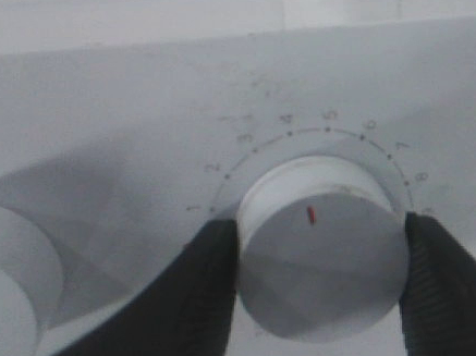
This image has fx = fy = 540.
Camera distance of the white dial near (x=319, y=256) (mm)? 110 mm
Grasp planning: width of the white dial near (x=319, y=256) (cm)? 3.5 cm
